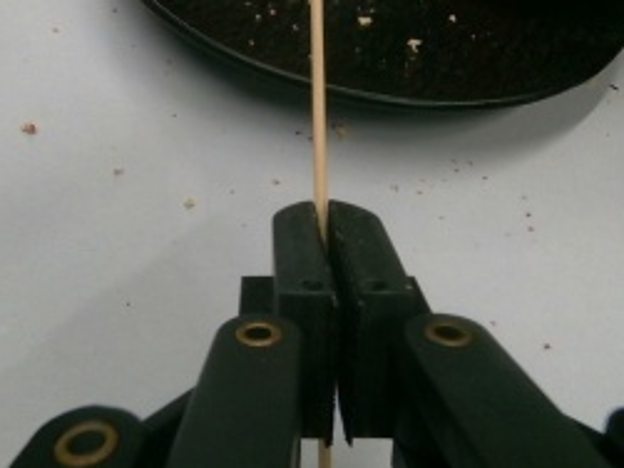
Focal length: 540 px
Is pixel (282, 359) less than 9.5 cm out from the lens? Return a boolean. True
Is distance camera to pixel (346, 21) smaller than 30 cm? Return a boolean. True
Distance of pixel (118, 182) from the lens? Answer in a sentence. Pixel (118, 182) is at a depth of 15.3 cm.
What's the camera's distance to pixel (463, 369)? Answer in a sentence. The photo places pixel (463, 369) at a depth of 6.6 cm.
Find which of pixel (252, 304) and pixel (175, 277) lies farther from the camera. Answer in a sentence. Given pixel (252, 304) and pixel (175, 277), the farther one from the lens is pixel (175, 277).
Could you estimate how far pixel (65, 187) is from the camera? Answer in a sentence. Pixel (65, 187) lies at roughly 14.9 cm from the camera.
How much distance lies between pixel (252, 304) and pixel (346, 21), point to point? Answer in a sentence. The distance of pixel (252, 304) from pixel (346, 21) is about 14.3 cm.
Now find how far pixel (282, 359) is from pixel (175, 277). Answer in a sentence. The estimated distance from pixel (282, 359) to pixel (175, 277) is 8.1 cm.
